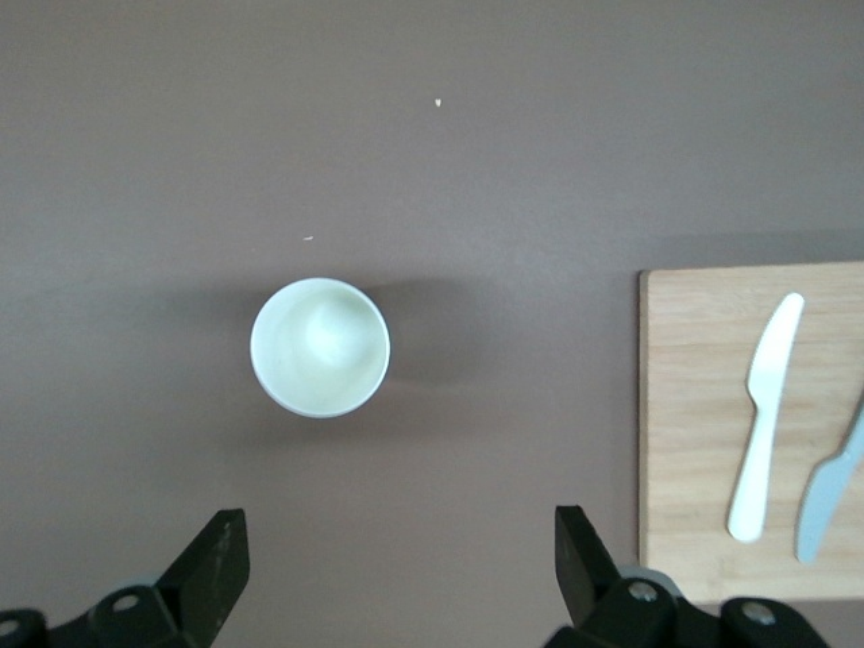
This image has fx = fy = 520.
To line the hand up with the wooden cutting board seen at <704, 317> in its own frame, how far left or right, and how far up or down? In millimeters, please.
Right: 193 mm, up: 44 mm
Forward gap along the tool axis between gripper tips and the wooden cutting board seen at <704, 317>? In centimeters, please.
Around 18.9 cm
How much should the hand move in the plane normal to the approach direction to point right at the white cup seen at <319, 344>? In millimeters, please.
Left: 67 mm, up: 23 mm
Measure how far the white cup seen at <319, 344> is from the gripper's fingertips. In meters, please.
Around 0.215 m
